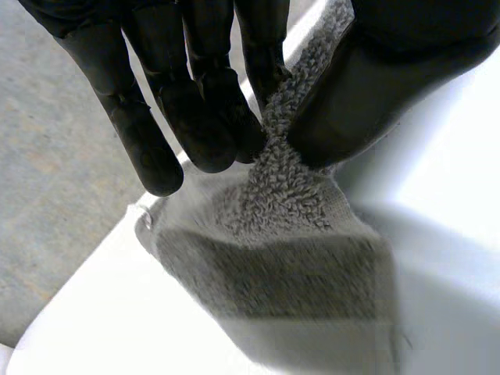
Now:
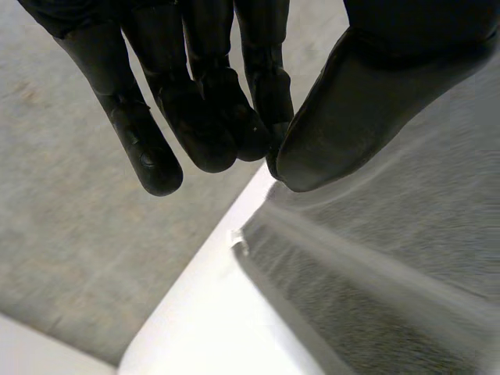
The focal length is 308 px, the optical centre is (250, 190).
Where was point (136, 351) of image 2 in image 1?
[37, 327]
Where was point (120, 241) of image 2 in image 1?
[24, 195]
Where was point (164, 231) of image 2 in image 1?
[84, 187]
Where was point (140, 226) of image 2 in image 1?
[52, 178]
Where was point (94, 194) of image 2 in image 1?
out of view
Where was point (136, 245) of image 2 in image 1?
[46, 201]
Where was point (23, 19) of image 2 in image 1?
out of view
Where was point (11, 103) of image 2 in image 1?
out of view
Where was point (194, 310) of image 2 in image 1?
[106, 279]
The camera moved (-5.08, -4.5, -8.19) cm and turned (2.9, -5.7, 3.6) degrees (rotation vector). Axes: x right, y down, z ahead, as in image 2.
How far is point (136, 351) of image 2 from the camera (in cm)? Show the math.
Match in image 1: (37, 327)
Lens distortion: small
Without the rotation = (37, 327) rotated by (-2.9, 5.7, -3.6) degrees = (84, 349)
Disparity in x = 84 - 136 = -52 px
Pixels from centre = 84 - 250 = -166 px
Depth = (focal length * move right - pixels from centre * move ahead) / disparity = (308 * (-5.08) - (-166) * (-8.19)) / (-52) = (-1564.64 - 1359.54) / (-52) = -2924.18 / (-52) = 56.2 cm
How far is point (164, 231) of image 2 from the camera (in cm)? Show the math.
Match in image 1: (84, 187)
Lens distortion: small
Without the rotation = (84, 187) rotated by (-2.9, 5.7, -3.6) degrees = (122, 211)
Disparity in x = 122 - 164 = -42 px
Pixels from centre = 122 - 250 = -128 px
Depth = (focal length * move right - pixels from centre * move ahead) / disparity = (308 * (-5.08) - (-128) * (-8.19)) / (-42) = (-1564.64 - 1048.32) / (-42) = -2612.96 / (-42) = 62.2 cm
